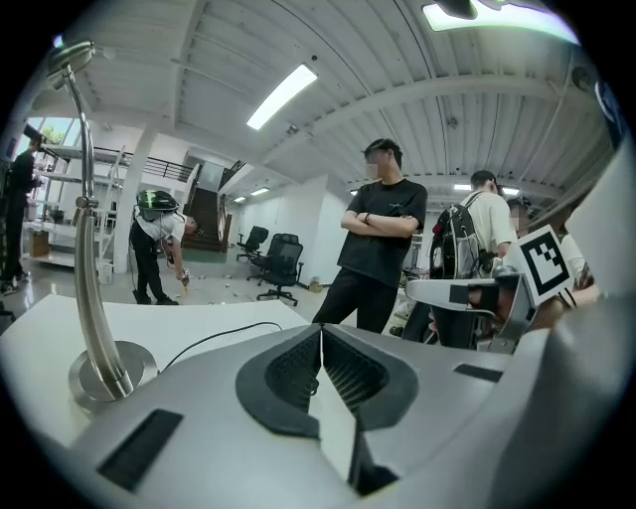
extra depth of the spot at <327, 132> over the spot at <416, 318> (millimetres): 1215
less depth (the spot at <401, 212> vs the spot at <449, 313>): spot at <449, 313>
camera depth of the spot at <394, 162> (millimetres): 752
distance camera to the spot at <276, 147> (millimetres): 2430
